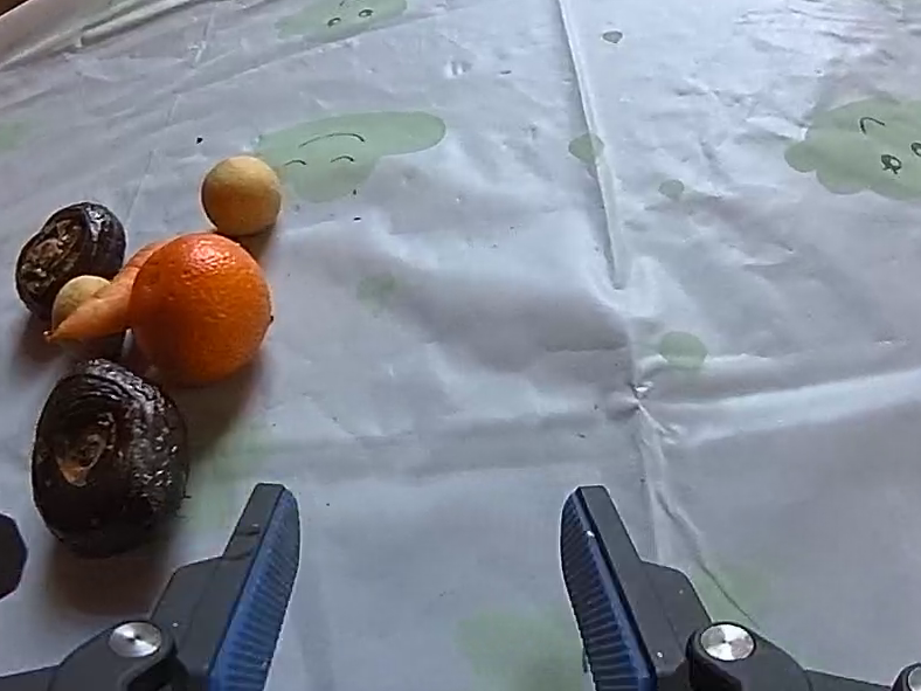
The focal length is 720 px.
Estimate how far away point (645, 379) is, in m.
0.160
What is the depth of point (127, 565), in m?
0.163
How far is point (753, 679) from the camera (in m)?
0.068
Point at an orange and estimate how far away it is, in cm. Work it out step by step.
Location: (201, 296)
Edges: (149, 258), (250, 359)
Apparent size = sqrt((250 - 149)^2 + (359 - 258)^2) = 143 px
True size ≈ 3.7 cm
Distance from the camera = focal length * true size / apparent size = 720 * 3.7 / 143 = 18.6 cm
